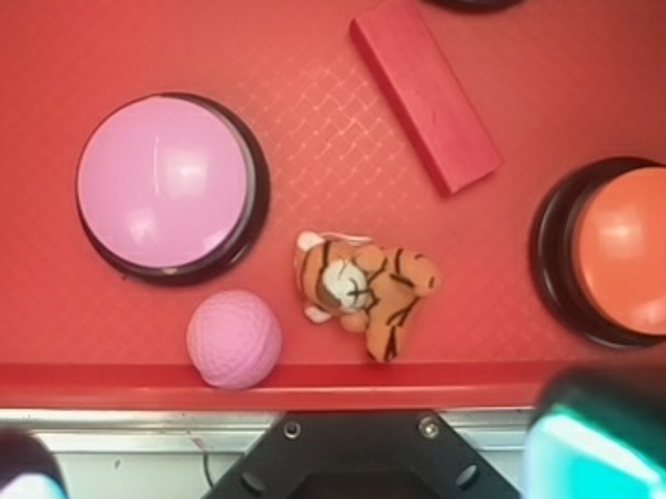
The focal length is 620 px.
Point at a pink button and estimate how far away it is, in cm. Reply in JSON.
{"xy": [169, 184], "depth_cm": 25.2}
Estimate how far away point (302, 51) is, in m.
0.290
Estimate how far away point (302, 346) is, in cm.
28.1
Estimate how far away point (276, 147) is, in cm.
28.7
